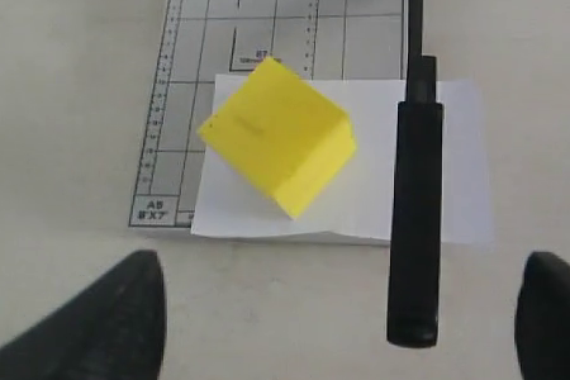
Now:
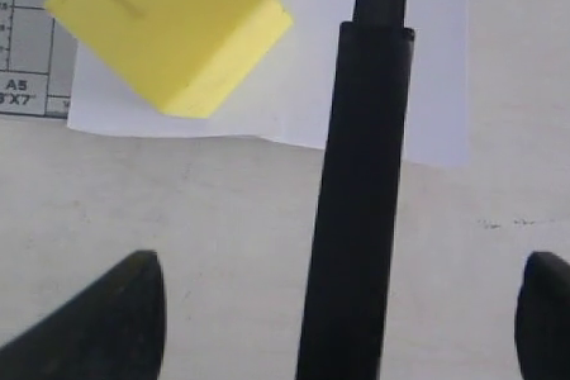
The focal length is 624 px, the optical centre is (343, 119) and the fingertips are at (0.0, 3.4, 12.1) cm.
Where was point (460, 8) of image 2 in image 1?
[479, 133]
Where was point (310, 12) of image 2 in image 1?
[369, 140]
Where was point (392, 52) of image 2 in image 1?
[432, 117]
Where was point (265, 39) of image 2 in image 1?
[339, 156]
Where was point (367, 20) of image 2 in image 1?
[415, 100]
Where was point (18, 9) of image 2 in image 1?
[160, 152]
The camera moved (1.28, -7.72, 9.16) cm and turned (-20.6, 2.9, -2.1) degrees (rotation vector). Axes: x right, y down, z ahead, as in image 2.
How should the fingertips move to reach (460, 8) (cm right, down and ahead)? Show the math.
Match in image 1: (479, 133)
Lens distortion: small
Corrected for the turn = (479, 133) rotated by (20.6, -2.9, 2.1) degrees = (456, -94)
Disparity in y = -94 − 8 = -102 px
Pixels from centre = -94 − 119 = -213 px
Depth = (focal length × move down − pixels from centre × move ahead) / disparity = (624 × (-7.72) − (-213) × 9.16) / (-102) = (-4817.28 − (-1951.08)) / (-102) = -2866.2 / (-102) = 28.1 cm
Right of the camera = (x − centre x) × depth / focal length = (460 − 343) × 28.1 / 624 = 5.3 cm
Down from the camera = (y − centre y) × depth / focal length = (8 − 119) × 28.1 / 624 = -5.0 cm
From the fingertips = (right, down, depth) − fingertips = (5.3, -5.0, 28.1) − (0.0, 3.4, 12.1) = (5.3, -8.4, 16.0) cm
If I closed now, would that point be between the fingertips? no
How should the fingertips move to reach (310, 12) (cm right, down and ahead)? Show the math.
Match in image 1: (369, 140)
Lens distortion: small
Corrected for the turn = (369, 140) rotated by (20.6, -2.9, 2.1) degrees = (341, -91)
Disparity in y = -91 − 12 = -103 px
Pixels from centre = -91 − 119 = -210 px
Depth = (focal length × move down − pixels from centre × move ahead) / disparity = (624 × (-7.72) − (-210) × 9.16) / (-103) = (-4817.28 − (-1923.6)) / (-103) = -2893.68 / (-103) = 28.1 cm
Right of the camera = (x − centre x) × depth / focal length = (310 − 343) × 28.1 / 624 = -1.5 cm
Down from the camera = (y − centre y) × depth / focal length = (12 − 119) × 28.1 / 624 = -4.8 cm
From the fingertips = (right, down, depth) − fingertips = (-1.5, -4.8, 28.1) − (0.0, 3.4, 12.1) = (-1.5, -8.2, 16.0) cm
If I closed now, would that point be between the fingertips? no
